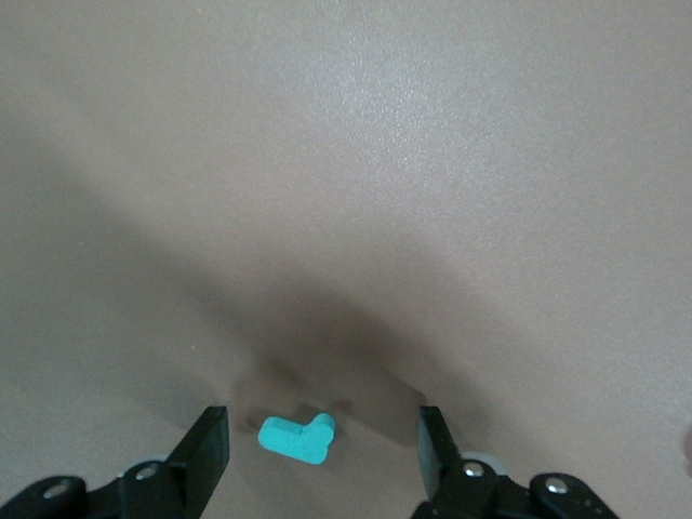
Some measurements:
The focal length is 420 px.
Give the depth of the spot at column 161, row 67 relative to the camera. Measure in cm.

around 14.2 cm

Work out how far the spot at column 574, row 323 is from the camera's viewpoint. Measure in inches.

around 5.7 in

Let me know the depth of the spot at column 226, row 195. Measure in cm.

around 14.6 cm

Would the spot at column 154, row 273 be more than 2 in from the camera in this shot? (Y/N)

Y

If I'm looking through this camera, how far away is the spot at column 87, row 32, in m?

around 0.142 m

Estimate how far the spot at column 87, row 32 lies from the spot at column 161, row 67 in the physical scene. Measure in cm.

around 2.8 cm

